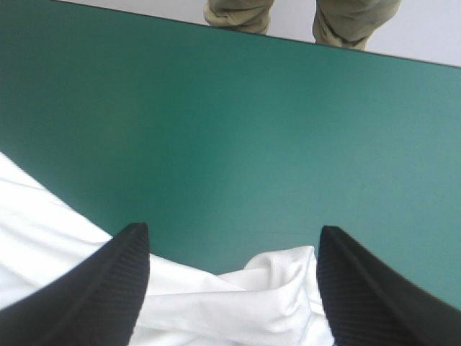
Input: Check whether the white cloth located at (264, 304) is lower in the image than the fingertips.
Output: yes
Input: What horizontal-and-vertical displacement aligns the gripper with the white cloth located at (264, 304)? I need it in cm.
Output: right by 2.3 and down by 11.5
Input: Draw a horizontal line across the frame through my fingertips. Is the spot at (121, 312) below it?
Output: yes
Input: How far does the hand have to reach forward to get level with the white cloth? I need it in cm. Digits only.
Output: 9.7
